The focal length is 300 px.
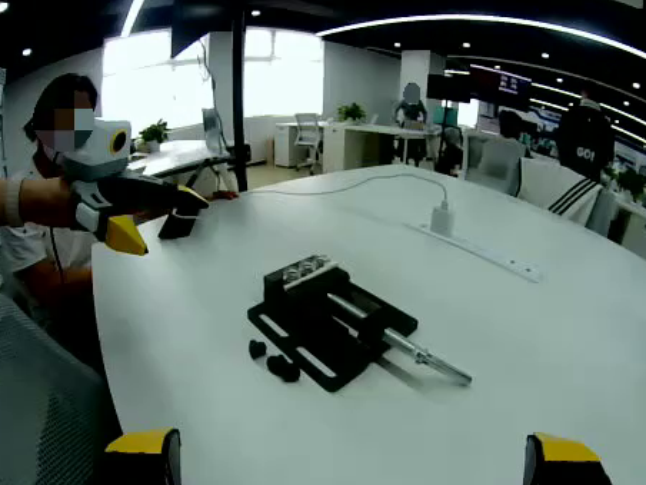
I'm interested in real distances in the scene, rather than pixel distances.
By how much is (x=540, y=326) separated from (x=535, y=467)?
32.5 centimetres

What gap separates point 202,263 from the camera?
45.8cm

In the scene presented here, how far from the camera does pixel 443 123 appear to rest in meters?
3.208

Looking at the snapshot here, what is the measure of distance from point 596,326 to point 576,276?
160 millimetres

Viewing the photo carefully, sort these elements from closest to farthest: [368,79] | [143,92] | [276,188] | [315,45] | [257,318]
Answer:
1. [257,318]
2. [276,188]
3. [143,92]
4. [315,45]
5. [368,79]

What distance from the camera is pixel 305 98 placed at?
14.721 ft

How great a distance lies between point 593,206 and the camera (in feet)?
2.558

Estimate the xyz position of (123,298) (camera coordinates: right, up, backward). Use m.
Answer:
(-0.298, -0.069, -0.375)

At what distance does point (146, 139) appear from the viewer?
279.2 centimetres

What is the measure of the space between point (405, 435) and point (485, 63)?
5.864 meters

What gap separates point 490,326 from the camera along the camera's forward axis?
12.16 inches

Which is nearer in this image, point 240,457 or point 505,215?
point 240,457

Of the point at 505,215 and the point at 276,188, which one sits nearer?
the point at 505,215

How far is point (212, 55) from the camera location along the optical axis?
338.9 centimetres

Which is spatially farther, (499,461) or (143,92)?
(143,92)

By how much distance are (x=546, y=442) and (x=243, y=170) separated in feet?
3.517

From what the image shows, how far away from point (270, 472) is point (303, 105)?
496.6cm

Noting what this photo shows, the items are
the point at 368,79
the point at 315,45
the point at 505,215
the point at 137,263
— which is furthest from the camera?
the point at 368,79

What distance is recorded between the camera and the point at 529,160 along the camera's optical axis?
91.9 cm

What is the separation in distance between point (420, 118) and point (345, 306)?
3913 mm

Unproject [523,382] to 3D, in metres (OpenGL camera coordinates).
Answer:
(0.200, -0.132, -0.228)

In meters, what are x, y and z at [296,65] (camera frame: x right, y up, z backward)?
(-0.459, 2.827, -4.206)

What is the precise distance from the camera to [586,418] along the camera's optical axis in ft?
0.560
